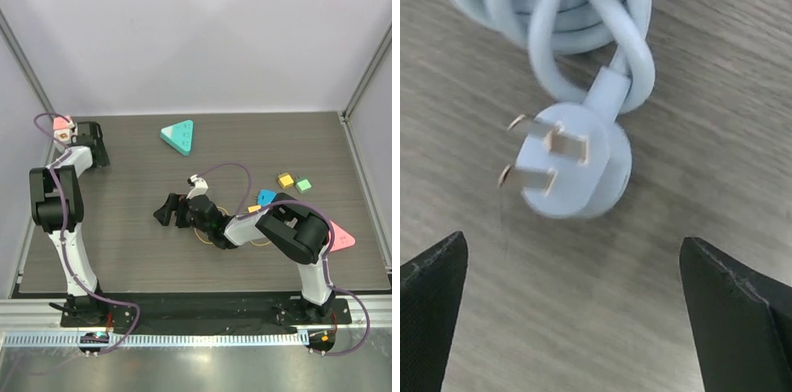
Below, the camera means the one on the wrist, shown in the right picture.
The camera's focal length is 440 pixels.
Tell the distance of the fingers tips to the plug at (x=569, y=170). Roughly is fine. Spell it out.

three centimetres

